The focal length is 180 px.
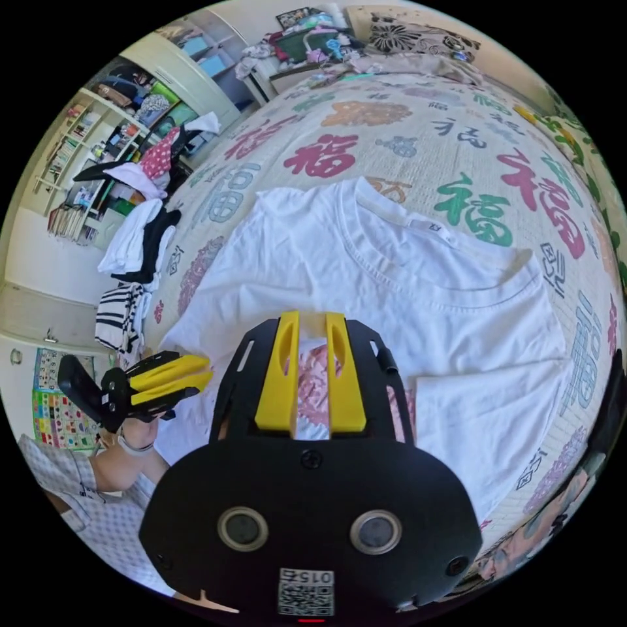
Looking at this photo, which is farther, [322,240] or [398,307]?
[322,240]

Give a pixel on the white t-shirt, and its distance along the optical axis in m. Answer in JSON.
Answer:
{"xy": [405, 274], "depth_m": 0.137}

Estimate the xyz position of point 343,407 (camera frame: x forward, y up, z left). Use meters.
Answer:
(0.064, -0.033, -0.011)

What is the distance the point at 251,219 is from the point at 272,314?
0.443 feet

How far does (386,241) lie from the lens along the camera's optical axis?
0.480ft

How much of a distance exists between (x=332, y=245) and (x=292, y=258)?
0.042 m

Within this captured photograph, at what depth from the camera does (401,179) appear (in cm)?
15.0

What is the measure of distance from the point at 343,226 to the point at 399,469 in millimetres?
181

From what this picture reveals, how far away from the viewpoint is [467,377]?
10.7cm

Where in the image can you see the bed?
[366,124]

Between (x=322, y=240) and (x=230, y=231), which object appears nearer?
(x=322, y=240)

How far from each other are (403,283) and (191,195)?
45.9 centimetres

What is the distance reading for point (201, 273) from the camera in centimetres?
22.7

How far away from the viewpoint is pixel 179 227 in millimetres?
284

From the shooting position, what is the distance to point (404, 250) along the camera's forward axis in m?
0.139

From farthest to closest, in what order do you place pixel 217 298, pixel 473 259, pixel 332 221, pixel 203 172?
pixel 203 172 > pixel 217 298 > pixel 332 221 > pixel 473 259

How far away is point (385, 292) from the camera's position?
14.1cm

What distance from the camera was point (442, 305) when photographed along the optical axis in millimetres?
123

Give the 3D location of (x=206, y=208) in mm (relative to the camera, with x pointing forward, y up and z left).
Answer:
(260, 198, 193)
